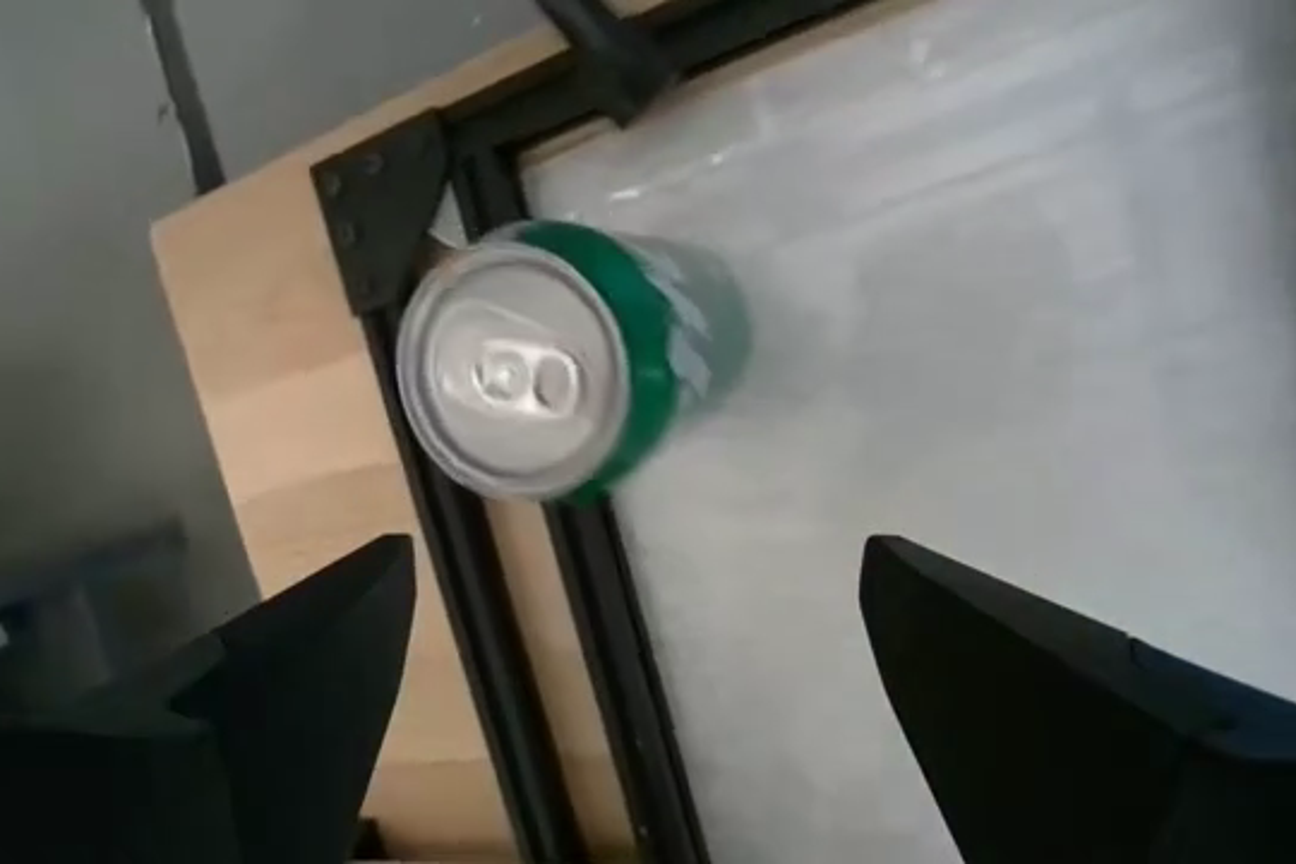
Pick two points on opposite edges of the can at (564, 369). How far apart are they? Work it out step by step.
Physical size ≈ 6.4 cm
Edges: (564, 224), (564, 500)
Apparent size = 500 - 224 = 276 px
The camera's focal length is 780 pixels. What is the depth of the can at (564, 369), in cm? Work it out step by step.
Depth = focal length * physical size / apparent size = 780 * 6.4 / 276 = 18.1 cm
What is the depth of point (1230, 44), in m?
0.207
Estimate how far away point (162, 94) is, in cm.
122.9
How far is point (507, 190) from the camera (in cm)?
28.3
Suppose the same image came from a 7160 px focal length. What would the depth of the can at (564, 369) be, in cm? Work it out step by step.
Depth = focal length * physical size / apparent size = 7160 * 6.4 / 276 = 166.0 cm
